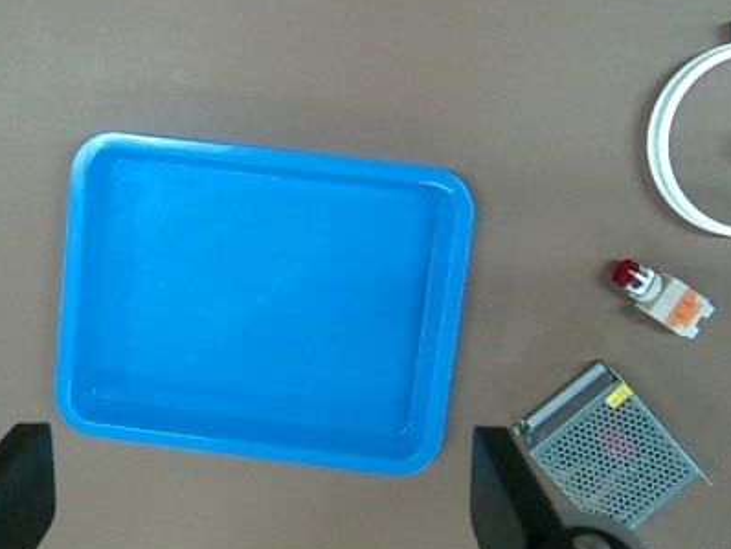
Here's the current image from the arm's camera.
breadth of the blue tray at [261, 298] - 330 millimetres
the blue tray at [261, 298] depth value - 623 millimetres
